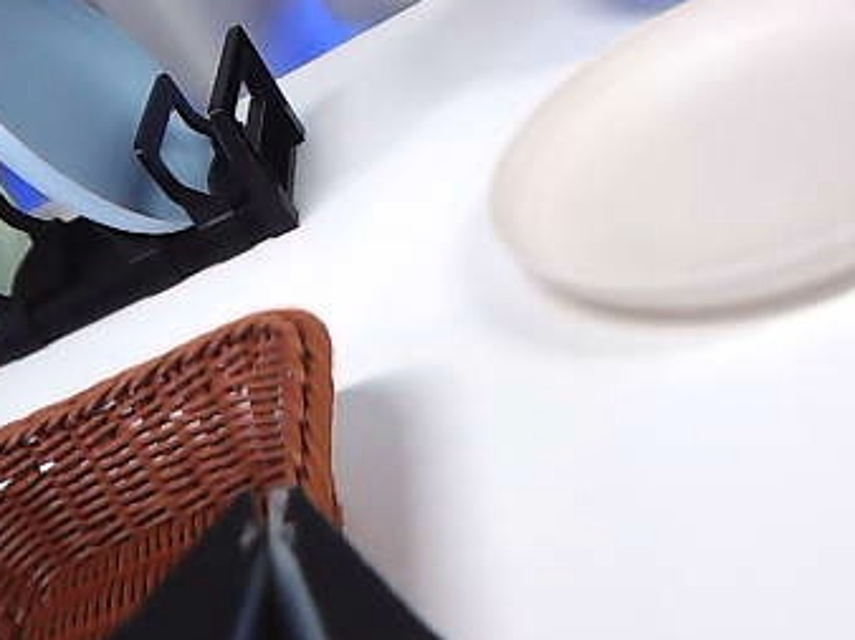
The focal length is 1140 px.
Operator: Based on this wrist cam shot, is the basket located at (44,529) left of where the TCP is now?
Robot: Yep
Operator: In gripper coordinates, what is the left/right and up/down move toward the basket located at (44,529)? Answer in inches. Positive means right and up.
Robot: (-3.5, -6.9)
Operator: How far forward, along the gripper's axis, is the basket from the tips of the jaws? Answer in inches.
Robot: 11.1
